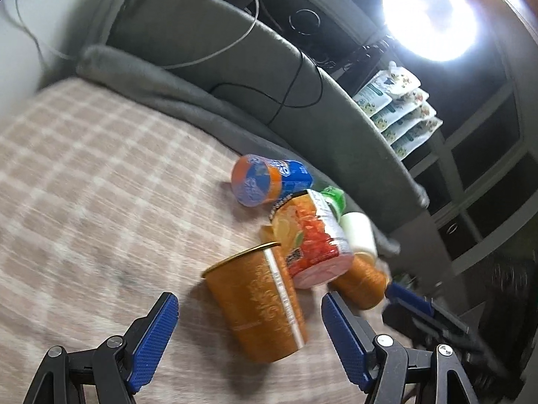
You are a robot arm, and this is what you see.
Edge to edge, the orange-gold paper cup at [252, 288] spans 2.3 in.
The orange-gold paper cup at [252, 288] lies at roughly 6.1 in from the camera.
